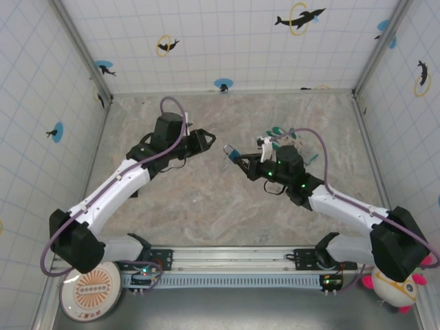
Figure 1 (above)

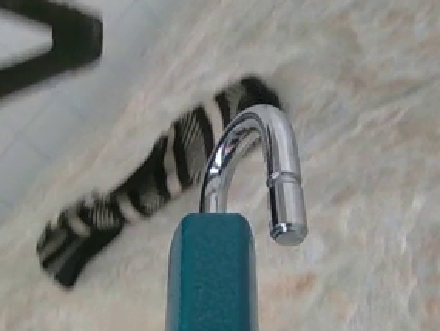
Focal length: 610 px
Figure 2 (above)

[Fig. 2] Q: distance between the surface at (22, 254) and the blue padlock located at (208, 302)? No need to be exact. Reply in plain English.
Looks like 0.53 metres.
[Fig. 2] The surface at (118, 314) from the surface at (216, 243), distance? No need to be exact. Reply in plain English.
That's roughly 0.37 metres.
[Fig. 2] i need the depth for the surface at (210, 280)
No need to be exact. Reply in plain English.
It's 0.09 metres away.
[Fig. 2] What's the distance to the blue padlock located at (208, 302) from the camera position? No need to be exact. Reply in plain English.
It's 0.09 metres away.
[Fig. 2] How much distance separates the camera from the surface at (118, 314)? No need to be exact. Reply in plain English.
About 0.44 metres.
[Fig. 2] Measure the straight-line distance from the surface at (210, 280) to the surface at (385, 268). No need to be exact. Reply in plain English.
My estimate is 0.26 metres.
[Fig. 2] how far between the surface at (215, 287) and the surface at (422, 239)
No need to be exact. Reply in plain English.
0.27 metres or so.
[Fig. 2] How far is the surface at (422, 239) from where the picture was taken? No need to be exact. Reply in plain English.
It's 0.33 metres away.
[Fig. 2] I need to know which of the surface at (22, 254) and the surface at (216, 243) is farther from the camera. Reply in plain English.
The surface at (22, 254) sits farther back.
